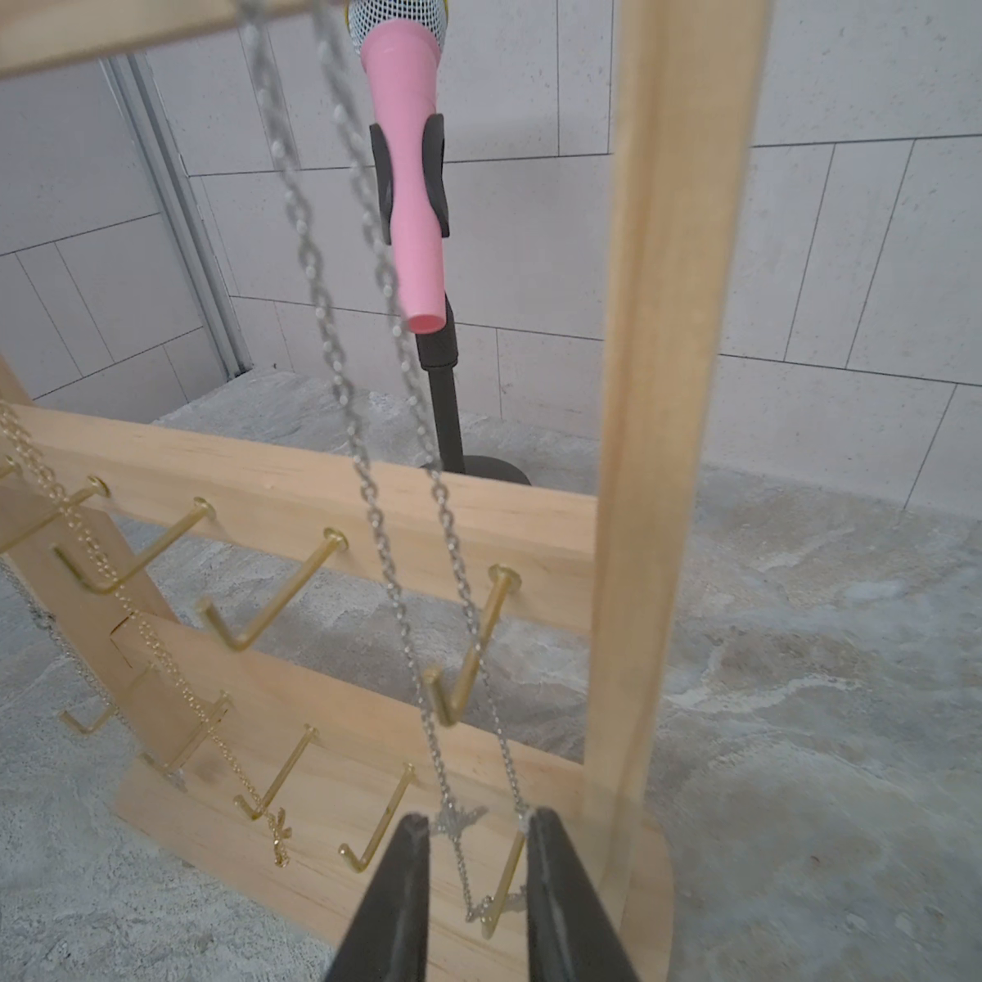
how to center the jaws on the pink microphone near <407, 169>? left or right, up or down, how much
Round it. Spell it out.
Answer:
One inch to the left, then four inches up.
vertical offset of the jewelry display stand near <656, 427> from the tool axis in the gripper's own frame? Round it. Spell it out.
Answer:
Three inches up.
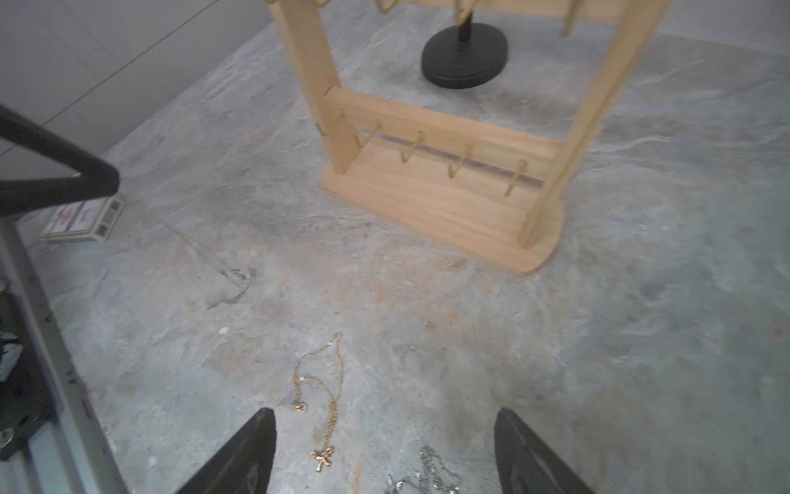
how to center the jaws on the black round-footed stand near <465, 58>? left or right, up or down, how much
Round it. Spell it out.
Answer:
Four inches to the right, then six inches up.
